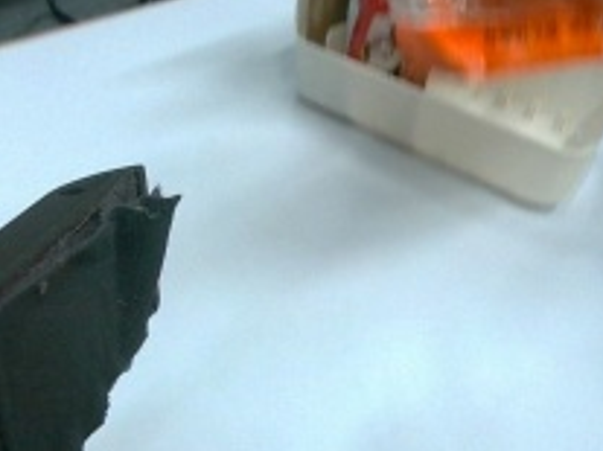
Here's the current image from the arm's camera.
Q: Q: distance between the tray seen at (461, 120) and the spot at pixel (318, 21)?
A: 13 centimeters
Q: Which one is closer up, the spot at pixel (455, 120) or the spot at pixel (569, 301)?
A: The spot at pixel (569, 301)
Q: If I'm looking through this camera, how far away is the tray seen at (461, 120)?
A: 39 centimeters
